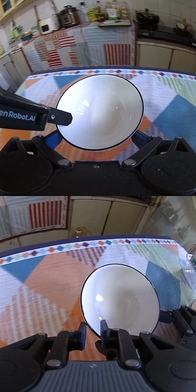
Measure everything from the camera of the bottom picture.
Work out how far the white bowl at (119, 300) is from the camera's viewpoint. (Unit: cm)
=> approximately 18.9cm
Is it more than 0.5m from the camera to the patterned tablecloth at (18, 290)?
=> no
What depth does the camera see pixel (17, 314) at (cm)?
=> approximately 22.5cm
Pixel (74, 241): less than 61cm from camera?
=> yes
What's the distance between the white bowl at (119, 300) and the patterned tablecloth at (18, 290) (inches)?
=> approximately 8.1in
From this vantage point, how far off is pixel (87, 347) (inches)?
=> approximately 9.0in
